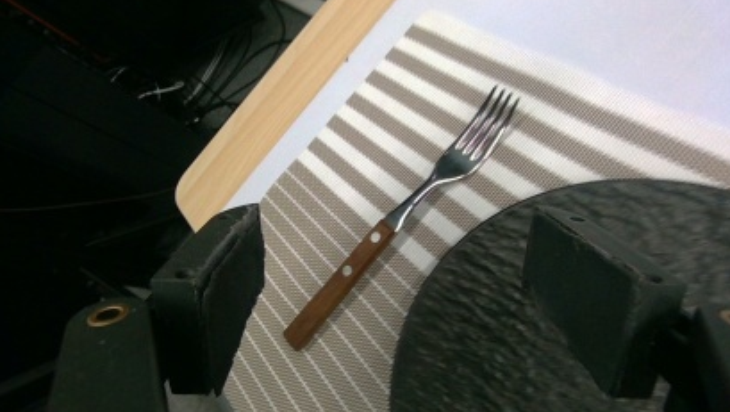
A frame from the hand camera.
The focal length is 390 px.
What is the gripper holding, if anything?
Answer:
Nothing
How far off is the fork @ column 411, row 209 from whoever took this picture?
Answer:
24.3 cm
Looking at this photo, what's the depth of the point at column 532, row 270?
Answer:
10.1 cm
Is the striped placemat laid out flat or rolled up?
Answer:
The striped placemat is laid out flat.
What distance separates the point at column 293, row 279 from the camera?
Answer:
26.7 cm
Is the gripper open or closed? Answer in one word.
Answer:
Open
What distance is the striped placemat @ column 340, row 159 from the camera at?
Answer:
28.6 cm
